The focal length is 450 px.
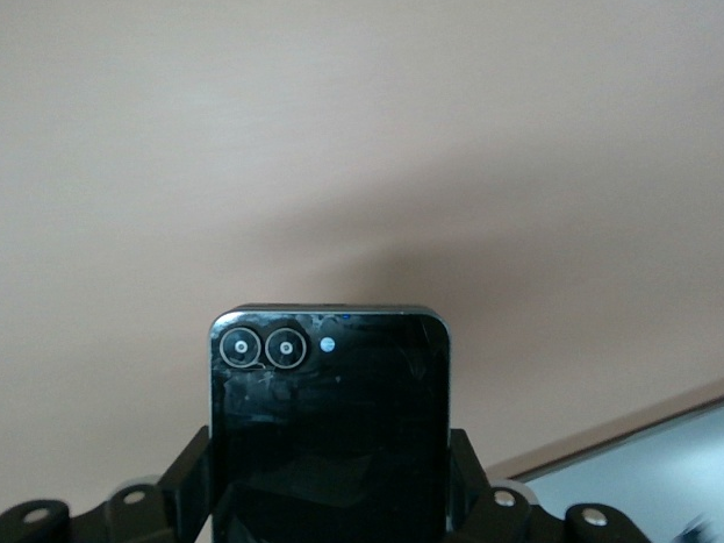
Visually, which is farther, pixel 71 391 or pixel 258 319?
pixel 71 391

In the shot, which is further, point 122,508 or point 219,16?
point 219,16

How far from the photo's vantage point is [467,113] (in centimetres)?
28.5

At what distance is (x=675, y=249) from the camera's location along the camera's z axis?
1.032 ft

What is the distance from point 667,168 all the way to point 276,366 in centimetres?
30.0

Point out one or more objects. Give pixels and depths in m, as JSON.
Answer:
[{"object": "small black flip phone", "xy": [330, 398], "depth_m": 0.129}]

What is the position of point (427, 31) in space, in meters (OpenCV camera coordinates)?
(0.039, -0.144, 0.271)

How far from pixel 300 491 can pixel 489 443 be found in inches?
10.24

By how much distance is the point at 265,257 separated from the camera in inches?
11.91

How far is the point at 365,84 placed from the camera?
27.7cm

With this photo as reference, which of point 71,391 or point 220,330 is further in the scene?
point 71,391

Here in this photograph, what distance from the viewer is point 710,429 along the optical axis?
0.355 m

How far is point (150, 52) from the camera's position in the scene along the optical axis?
0.871 ft

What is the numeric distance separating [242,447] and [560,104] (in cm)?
27.3

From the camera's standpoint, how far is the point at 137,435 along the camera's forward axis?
1.089 ft

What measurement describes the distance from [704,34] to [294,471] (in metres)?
0.341

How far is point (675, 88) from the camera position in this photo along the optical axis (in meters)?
0.285

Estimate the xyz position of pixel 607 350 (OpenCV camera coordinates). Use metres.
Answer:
(0.183, 0.059, 0.334)
